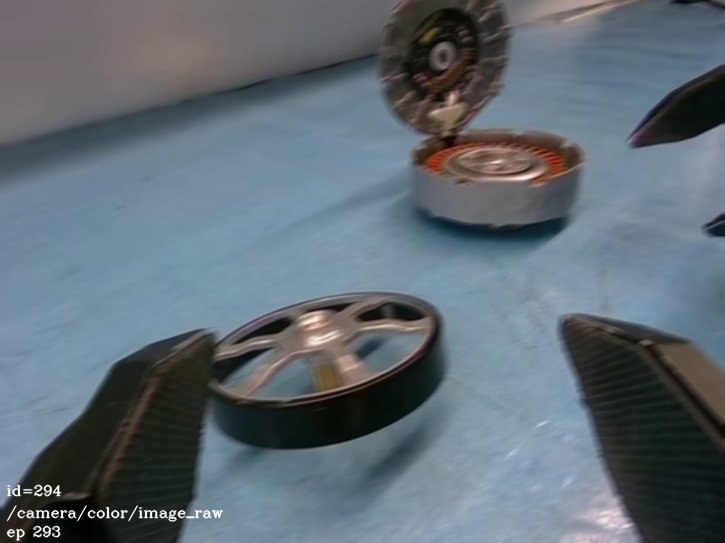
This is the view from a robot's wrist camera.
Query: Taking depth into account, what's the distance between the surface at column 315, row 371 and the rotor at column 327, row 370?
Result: around 0.2 inches
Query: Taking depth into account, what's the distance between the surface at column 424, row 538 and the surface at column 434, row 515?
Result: around 0.3 inches
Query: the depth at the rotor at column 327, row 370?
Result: around 6.4 inches
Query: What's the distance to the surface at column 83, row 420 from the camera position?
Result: around 2.8 inches
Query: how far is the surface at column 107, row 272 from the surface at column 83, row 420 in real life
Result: around 8.9 inches
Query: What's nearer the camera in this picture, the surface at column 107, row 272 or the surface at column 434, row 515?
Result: the surface at column 434, row 515
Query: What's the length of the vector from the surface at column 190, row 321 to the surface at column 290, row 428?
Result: around 4.2 inches
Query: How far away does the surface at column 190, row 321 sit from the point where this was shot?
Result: around 9.2 inches
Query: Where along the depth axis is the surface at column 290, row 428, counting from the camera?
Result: around 5.8 inches
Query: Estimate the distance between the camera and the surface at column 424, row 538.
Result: around 5.7 inches
